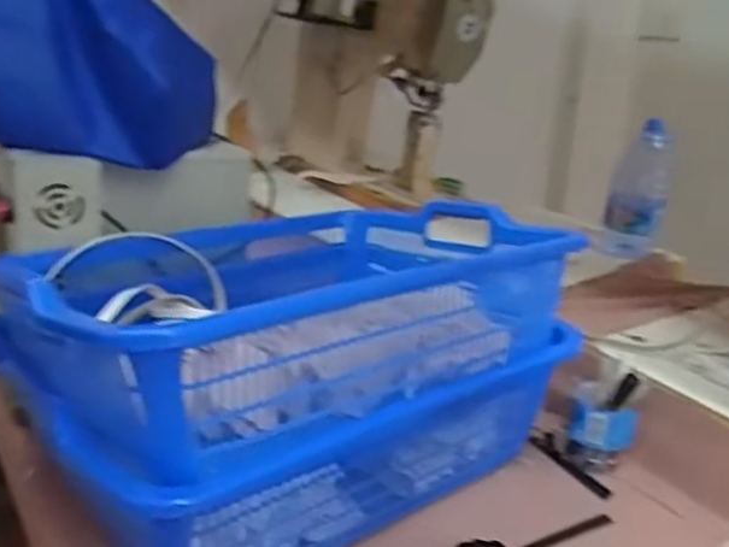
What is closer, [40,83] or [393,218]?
[40,83]

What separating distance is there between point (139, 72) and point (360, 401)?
1.437ft

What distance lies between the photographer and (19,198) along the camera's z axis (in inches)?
31.07

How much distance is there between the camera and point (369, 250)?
1.045 metres

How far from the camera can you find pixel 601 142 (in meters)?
2.536

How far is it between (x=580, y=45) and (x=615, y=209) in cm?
129.6

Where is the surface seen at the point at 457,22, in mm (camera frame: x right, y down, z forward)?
(173, -468, 1433)

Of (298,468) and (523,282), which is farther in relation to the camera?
(523,282)

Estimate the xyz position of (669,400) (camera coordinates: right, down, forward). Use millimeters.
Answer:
(406, 169, 1026)

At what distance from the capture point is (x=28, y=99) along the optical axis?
0.819 meters

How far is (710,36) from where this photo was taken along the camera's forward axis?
92.87 inches

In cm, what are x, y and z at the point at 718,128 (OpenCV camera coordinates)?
(114.2, -46.8, 248.4)

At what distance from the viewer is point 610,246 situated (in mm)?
1360

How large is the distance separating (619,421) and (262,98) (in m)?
1.325

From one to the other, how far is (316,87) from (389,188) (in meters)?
0.317

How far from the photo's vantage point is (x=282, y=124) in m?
1.942

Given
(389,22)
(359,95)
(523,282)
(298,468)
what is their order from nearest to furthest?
(298,468) → (523,282) → (389,22) → (359,95)

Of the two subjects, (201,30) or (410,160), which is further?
(201,30)

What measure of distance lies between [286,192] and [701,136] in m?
1.567

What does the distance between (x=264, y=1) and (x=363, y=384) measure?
4.251ft

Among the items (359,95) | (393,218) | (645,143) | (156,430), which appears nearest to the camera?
(156,430)

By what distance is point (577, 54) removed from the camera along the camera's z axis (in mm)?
2427

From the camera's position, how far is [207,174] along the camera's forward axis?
3.118ft
